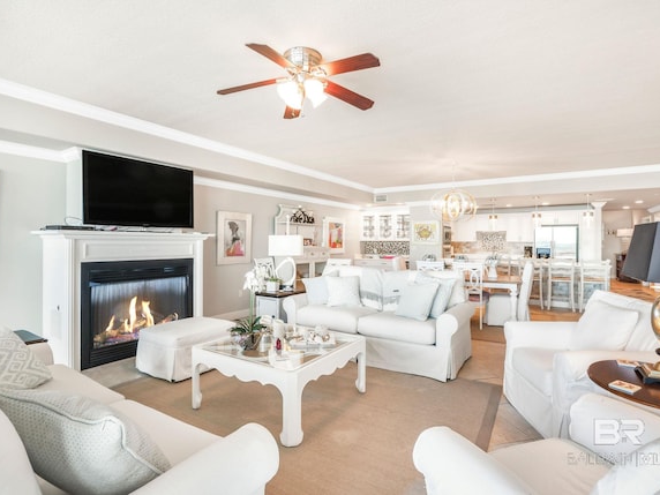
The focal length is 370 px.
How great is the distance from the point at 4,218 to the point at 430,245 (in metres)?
6.82

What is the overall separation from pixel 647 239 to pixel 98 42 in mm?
3245

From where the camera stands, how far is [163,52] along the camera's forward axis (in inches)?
98.1

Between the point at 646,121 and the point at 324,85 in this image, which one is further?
the point at 646,121

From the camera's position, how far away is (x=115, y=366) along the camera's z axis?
380cm

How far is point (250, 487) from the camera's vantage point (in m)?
1.14

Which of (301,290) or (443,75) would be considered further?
(301,290)

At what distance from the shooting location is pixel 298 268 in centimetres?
729

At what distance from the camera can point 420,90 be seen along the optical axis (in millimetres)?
3026

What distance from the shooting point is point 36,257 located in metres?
3.78

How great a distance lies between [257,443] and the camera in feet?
3.95

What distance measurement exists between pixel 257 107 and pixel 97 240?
2054mm

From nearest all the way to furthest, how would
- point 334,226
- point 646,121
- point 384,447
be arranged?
point 384,447
point 646,121
point 334,226

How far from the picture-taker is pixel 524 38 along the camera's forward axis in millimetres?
2239

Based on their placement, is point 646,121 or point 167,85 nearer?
point 167,85

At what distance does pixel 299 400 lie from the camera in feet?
7.56

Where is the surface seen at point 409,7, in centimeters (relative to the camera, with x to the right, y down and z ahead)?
(43, -130, 197)

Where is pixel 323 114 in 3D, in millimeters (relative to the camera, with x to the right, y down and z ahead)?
(-60, -1323, 3666)

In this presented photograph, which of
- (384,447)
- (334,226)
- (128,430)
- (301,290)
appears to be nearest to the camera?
(128,430)

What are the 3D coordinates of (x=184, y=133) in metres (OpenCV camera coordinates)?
(-1.67, -1.31, 4.27)

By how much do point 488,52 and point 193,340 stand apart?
3284 millimetres

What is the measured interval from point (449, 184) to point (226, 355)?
5875mm

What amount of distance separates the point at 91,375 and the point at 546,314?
676 cm
